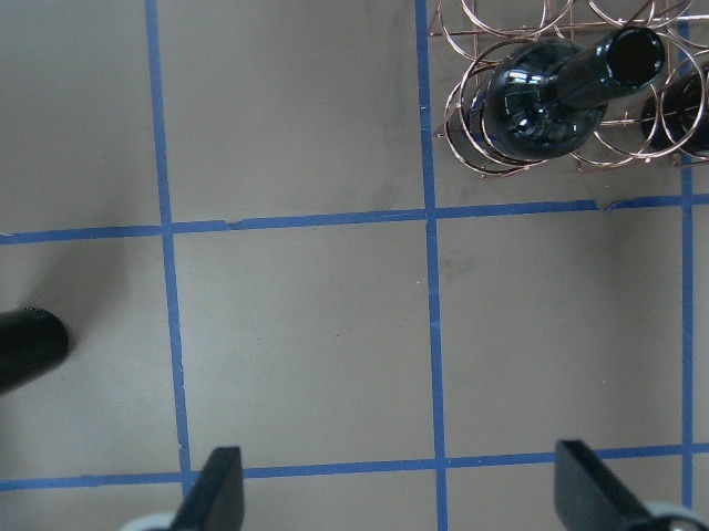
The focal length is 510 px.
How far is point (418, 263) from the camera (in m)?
0.475
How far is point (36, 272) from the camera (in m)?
0.476
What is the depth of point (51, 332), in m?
0.459
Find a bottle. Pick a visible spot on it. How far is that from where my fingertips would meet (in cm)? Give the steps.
Where the fingertips would meet: at (395, 454), depth ~ 16.0 cm
Bottle: at (547, 94), depth ~ 28.8 cm
Ahead = object depth - fingertip depth = 28.8 - 16.0 = 12.8 cm
Right of the fingertips ~ 9.4 cm
Down from the fingertips ~ -15.5 cm
Distance = sqrt(ahead**2 + right**2 + down**2) = sqrt(12.8**2 + 9.4**2 + (-15.5)**2) = 22.2 cm
